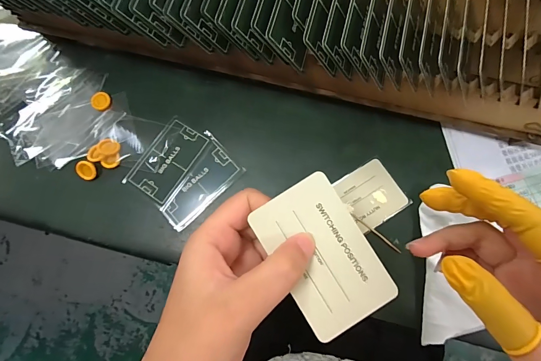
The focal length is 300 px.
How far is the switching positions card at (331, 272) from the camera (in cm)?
18.0
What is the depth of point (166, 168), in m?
0.31
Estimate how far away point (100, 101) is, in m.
0.33
